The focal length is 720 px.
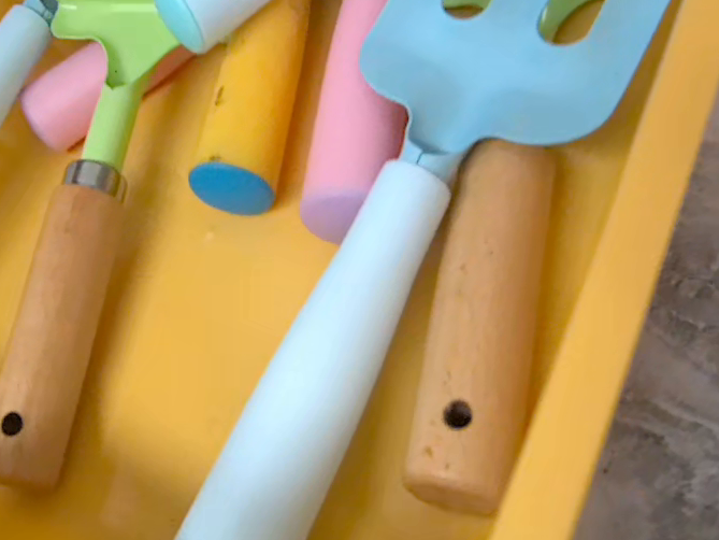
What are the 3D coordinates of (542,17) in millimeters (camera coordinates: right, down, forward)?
(40, -53, 169)

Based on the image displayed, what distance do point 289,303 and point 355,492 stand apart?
49 millimetres

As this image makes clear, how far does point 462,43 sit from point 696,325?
0.077m

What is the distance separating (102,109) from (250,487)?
0.120 meters

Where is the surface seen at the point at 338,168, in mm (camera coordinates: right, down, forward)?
(-6, -23, 174)

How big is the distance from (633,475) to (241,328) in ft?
0.313

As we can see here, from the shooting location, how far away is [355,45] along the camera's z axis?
186mm

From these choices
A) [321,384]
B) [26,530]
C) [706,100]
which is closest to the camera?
[706,100]

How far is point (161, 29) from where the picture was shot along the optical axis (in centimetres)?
19.8

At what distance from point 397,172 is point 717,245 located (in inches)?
2.96

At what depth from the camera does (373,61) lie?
16.8 cm

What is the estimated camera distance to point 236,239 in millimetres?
199

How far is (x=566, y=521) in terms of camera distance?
0.091 metres

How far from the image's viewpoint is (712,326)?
0.168m

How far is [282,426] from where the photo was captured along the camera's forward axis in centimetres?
14.0

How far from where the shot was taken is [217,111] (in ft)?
0.630

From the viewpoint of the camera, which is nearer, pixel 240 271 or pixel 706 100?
pixel 706 100

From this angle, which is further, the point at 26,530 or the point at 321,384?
the point at 26,530

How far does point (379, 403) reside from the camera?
0.548ft

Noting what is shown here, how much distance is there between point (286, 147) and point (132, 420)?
0.082m

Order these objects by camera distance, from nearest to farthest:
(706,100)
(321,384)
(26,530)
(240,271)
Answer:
(706,100) < (321,384) < (26,530) < (240,271)

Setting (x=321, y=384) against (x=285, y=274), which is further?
(x=285, y=274)

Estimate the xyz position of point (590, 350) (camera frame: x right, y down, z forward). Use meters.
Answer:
(0.030, 0.010, 0.100)
